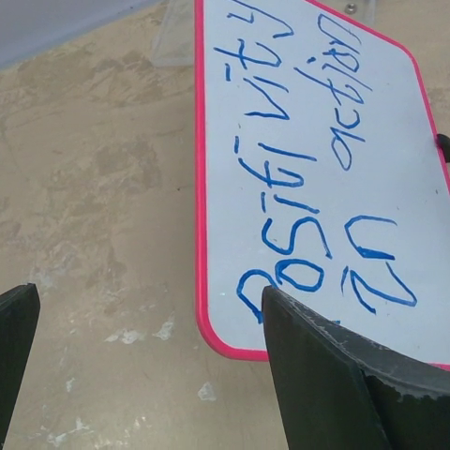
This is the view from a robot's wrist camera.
The board near x=330, y=219: still ahead of the fingertips after they advance 54 millimeters in the direction they face? Yes
Need the left-right offset of the board near x=330, y=219 wrt the fingertips. Report lengths in mm. Positive means right. +127
